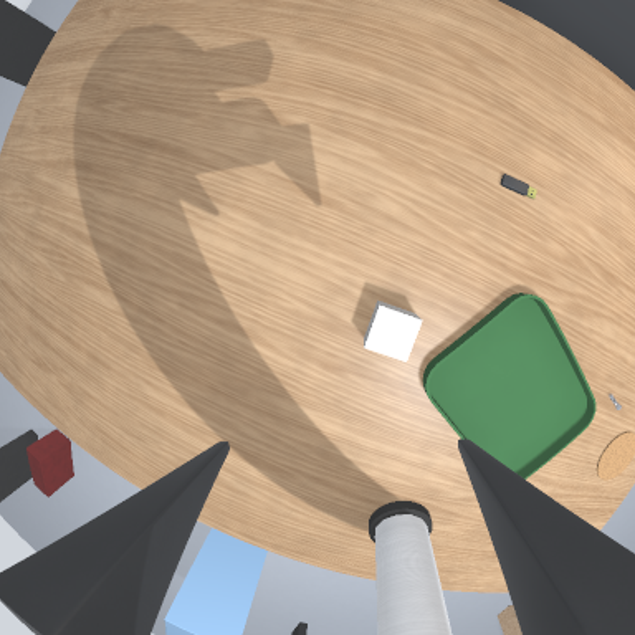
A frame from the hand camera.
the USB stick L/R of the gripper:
Right
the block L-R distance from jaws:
Right 37 mm
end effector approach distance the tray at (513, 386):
236 mm
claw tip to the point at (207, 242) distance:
312 mm
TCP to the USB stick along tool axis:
238 mm
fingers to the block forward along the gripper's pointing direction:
199 mm
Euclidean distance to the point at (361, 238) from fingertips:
260 mm
